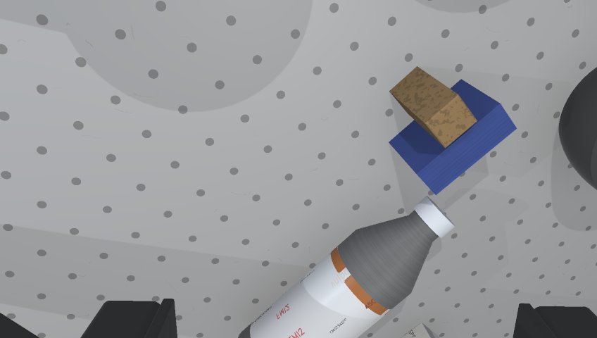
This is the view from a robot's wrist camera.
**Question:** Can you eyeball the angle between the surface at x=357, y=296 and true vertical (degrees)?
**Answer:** Approximately 58°.

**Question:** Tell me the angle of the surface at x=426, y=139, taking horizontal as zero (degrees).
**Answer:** Approximately 90°.

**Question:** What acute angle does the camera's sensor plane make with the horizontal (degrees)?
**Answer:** Approximately 32°.

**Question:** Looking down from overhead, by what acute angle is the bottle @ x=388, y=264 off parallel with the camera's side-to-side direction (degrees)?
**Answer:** Approximately 44°.

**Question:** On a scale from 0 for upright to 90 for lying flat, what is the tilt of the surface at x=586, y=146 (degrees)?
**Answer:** Approximately 2°.

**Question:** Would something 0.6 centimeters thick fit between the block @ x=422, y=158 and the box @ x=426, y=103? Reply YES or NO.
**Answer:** YES.

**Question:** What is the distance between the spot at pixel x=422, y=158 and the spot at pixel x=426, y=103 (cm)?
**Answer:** Approximately 4.0 centimeters.

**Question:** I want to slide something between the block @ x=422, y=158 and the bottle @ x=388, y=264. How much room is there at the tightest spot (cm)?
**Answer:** Approximately 1.6 centimeters.

